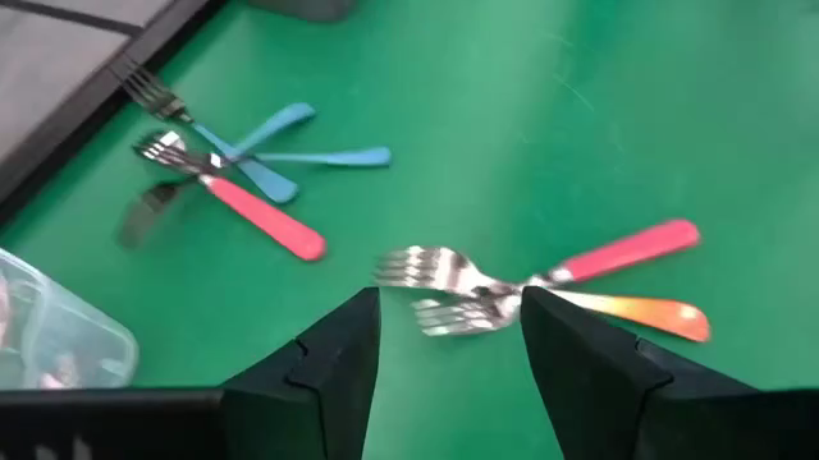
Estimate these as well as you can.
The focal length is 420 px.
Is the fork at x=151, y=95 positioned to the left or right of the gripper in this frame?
left
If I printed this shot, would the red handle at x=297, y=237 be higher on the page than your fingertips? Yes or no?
yes
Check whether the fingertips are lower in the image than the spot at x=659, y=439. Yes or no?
no
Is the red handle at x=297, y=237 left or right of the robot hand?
left
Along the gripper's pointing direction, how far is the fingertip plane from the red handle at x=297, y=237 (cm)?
16 cm
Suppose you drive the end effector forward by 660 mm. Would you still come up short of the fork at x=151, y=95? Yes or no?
no
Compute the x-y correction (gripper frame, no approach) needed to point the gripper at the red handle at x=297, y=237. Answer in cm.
9 cm left; 4 cm down
